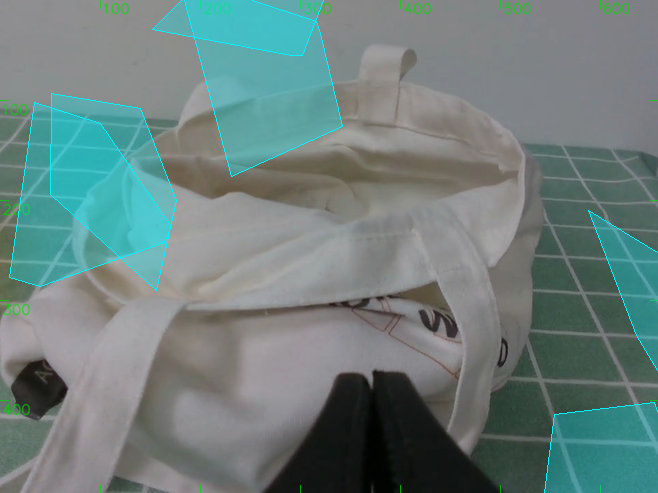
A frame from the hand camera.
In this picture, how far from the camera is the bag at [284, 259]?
0.242 m
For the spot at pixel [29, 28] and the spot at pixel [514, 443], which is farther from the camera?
the spot at pixel [29, 28]
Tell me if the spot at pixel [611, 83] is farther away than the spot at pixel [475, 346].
yes
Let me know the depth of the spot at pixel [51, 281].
0.411 m
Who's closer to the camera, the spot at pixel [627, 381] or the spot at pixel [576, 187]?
the spot at pixel [627, 381]
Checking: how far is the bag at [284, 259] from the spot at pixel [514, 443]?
0.170 m
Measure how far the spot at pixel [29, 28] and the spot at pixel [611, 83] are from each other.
0.555 m
